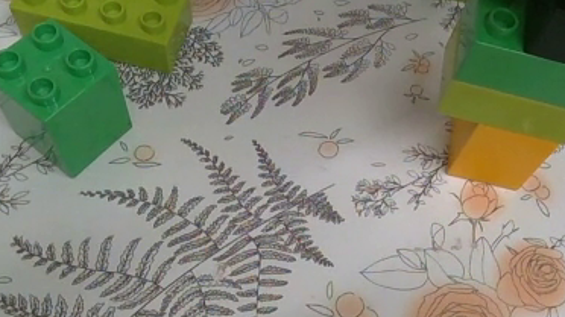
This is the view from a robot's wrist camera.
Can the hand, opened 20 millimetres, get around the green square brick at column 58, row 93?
no
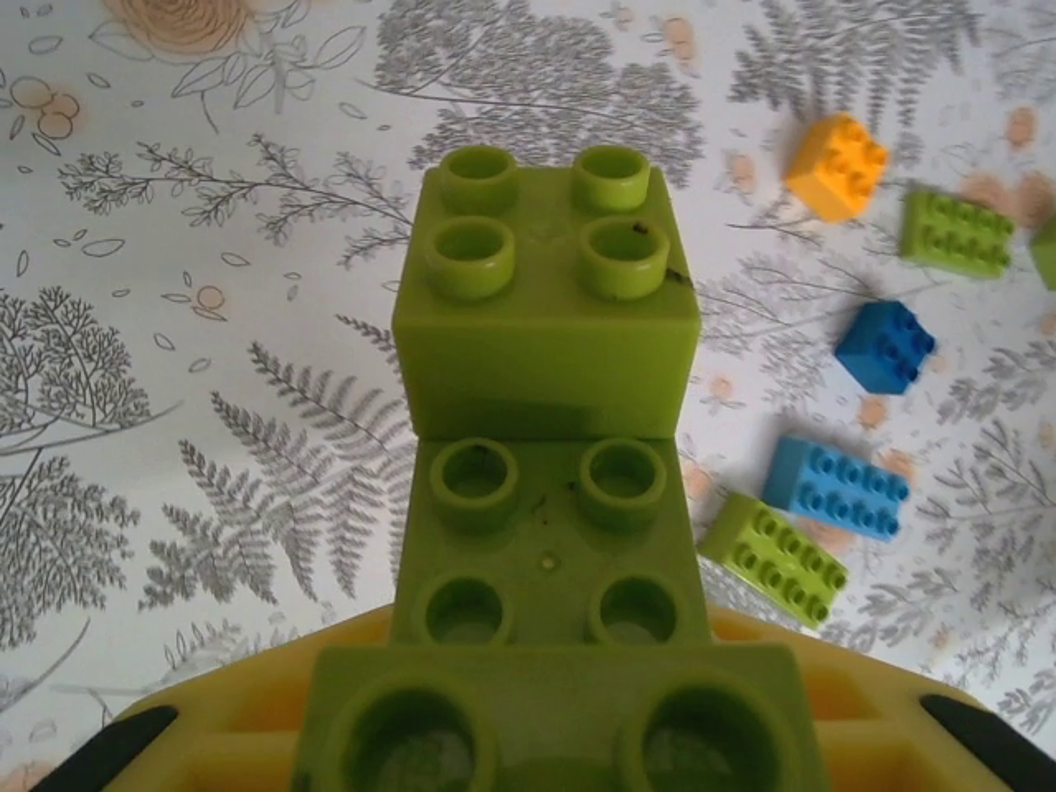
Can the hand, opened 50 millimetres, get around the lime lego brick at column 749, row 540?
yes
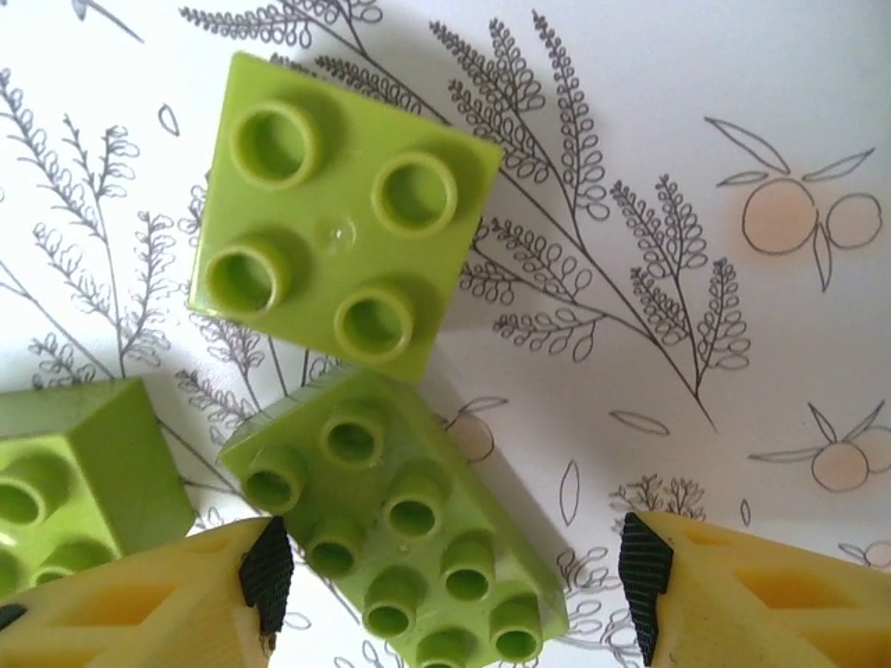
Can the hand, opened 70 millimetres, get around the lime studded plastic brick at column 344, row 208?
yes
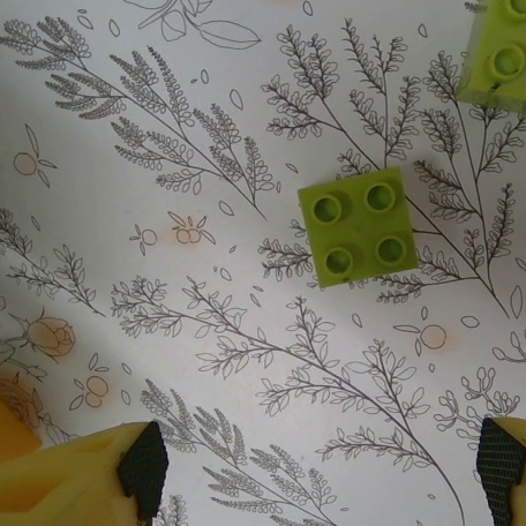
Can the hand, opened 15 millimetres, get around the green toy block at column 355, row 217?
no
